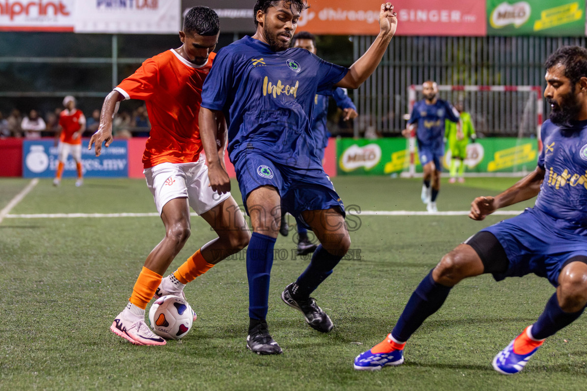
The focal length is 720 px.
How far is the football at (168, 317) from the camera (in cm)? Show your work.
Endpoints: (148, 317), (193, 317)
True span ≈ 25.2 cm
Span in pixels = 193 - 148 = 45 px
Depth = focal length · true span / span in pixels = 720 · 25.2 / 45 = 403.2 cm
